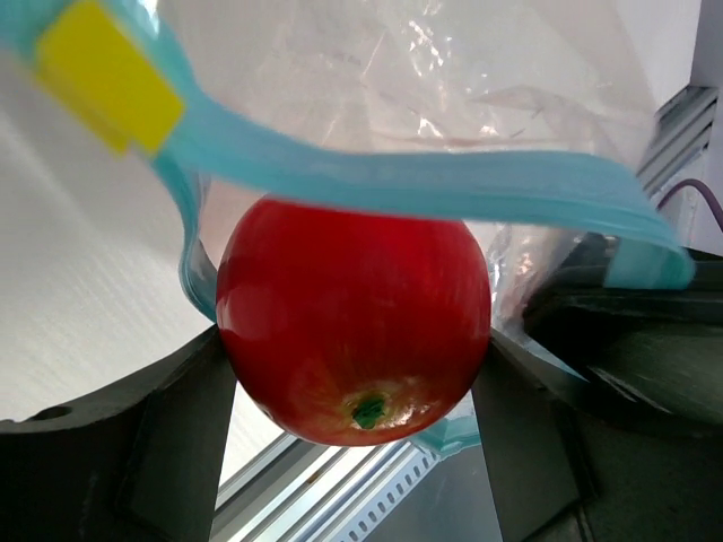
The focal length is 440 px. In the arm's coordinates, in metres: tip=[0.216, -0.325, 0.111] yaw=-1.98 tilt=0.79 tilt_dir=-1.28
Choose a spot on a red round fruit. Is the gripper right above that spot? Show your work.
Red round fruit: pixel (353, 315)
Going straight down, the gripper lands at: (357, 332)
Offset right in the image ≈ -0.028 m
Offset up in the image ≈ 0.030 m
Image right, in the arm's axes = (cos(yaw), sin(yaw)) = (cos(-1.98), sin(-1.98)) = (-0.398, -0.917)
Image up, in the arm's axes = (-sin(yaw), cos(yaw)) = (0.917, -0.398)
Move = offset right · image right + offset up · image up = -0.028 · (-0.398, -0.917) + 0.030 · (0.917, -0.398) = (0.039, 0.014) m
New position = tip + move = (0.216, -0.325) + (0.039, 0.014) = (0.255, -0.311) m
Length of the move = √(0.039² + 0.014²) = 0.041 m
Lined up (within 0.02 m)? 0.041 ≥ 0.02, so no
